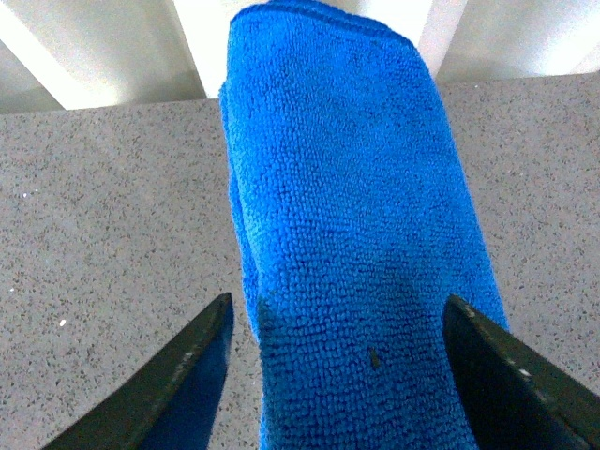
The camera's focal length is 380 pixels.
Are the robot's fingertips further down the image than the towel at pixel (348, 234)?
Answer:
yes
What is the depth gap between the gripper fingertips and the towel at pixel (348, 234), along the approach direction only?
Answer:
2.0 cm
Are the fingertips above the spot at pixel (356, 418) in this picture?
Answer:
yes
